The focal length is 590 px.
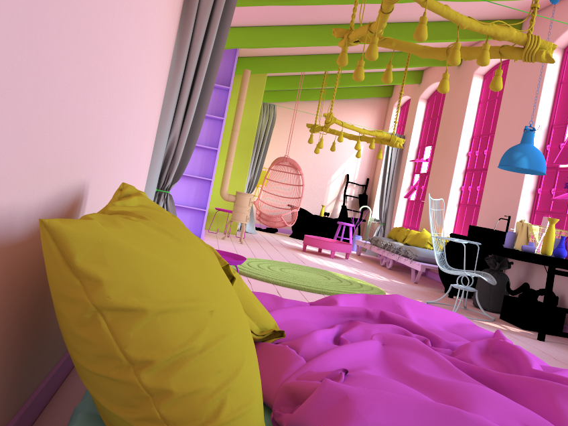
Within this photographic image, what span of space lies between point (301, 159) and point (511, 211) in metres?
7.29

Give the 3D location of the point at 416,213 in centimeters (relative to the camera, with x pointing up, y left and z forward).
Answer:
(-1, -271, 1211)

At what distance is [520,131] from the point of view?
8.11 metres

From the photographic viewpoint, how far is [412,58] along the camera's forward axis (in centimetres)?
1053

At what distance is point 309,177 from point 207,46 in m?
10.4

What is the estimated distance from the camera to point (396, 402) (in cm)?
157

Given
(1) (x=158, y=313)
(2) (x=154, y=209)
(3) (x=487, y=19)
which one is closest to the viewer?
(1) (x=158, y=313)

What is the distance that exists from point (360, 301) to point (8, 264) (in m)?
1.90

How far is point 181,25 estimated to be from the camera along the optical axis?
4.38 m

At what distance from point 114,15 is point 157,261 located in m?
1.12

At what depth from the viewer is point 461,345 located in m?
2.42

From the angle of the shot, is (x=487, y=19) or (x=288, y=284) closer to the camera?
(x=288, y=284)

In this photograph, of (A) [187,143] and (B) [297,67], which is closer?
(A) [187,143]

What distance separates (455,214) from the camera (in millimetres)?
10142

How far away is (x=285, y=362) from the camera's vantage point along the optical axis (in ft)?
6.36

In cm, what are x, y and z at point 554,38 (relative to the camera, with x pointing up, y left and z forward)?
(229, -354, 770)

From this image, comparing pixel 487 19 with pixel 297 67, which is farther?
pixel 297 67

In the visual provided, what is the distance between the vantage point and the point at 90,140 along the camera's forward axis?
206 centimetres

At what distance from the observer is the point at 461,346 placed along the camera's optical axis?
2.41 m

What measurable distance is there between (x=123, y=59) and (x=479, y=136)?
842cm

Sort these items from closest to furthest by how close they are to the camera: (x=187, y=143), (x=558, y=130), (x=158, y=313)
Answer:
(x=158, y=313) → (x=187, y=143) → (x=558, y=130)

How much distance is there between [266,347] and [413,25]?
7.32 meters

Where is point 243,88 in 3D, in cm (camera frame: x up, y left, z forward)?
(204, 66, 970)
